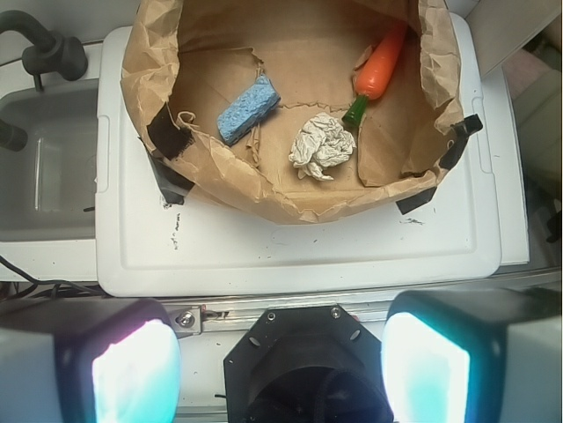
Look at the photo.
Operator: What's the depth to the sponge @ (248, 108)?
Robot: Roughly 265 mm.
Operator: Give me the depth of the carrot @ (378, 69).
Robot: That's 266 mm.
Operator: From where this photo was taken, how far away is the wad @ (322, 145)?
Robot: Depth: 259 mm.
